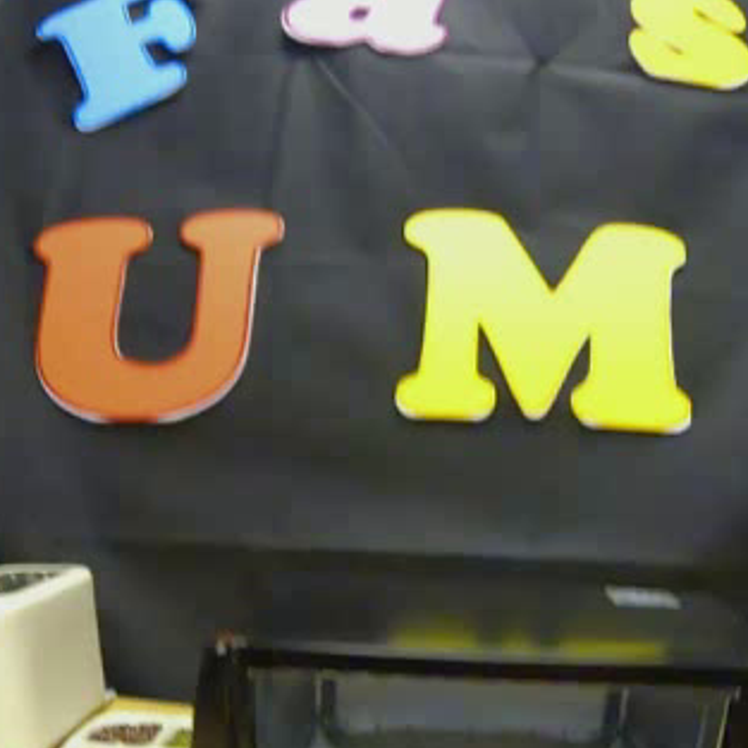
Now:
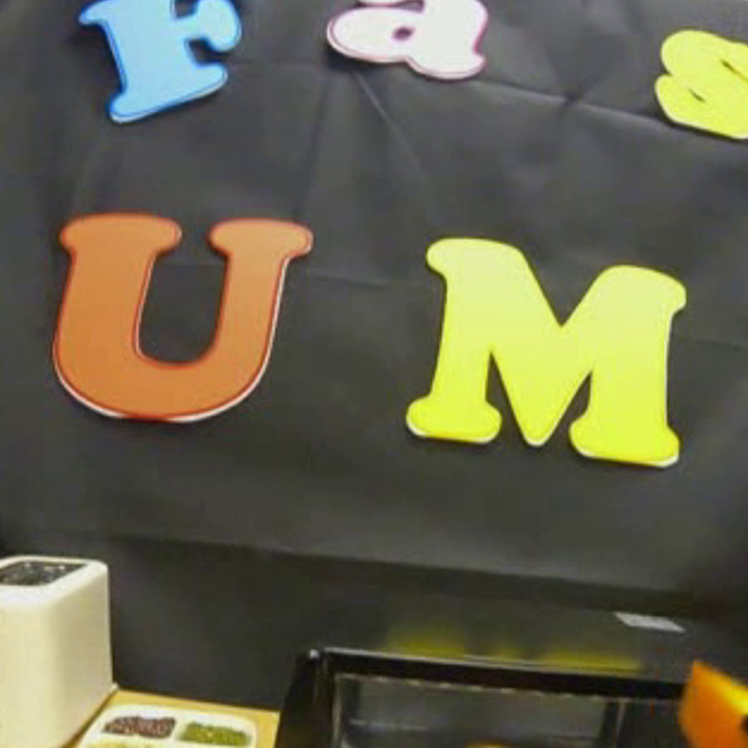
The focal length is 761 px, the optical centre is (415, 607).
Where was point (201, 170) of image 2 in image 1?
[169, 169]
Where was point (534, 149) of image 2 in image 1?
[507, 116]
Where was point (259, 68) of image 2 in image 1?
[218, 63]
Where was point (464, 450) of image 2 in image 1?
[460, 429]
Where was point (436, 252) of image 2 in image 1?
[413, 227]
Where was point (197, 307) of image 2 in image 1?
[173, 303]
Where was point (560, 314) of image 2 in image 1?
[550, 280]
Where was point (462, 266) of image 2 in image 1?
[442, 239]
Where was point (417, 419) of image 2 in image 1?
[406, 399]
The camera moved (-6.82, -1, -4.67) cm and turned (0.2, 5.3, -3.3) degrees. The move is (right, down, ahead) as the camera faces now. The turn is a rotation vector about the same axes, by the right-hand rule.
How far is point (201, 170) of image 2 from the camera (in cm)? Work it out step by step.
In image 1: (169, 169)
Lens distortion: too large to triangulate
Estimated depth ≈ 74.1 cm
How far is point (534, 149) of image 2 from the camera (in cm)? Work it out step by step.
In image 1: (507, 116)
Lens distortion: too large to triangulate
Estimated depth ≈ 77.7 cm
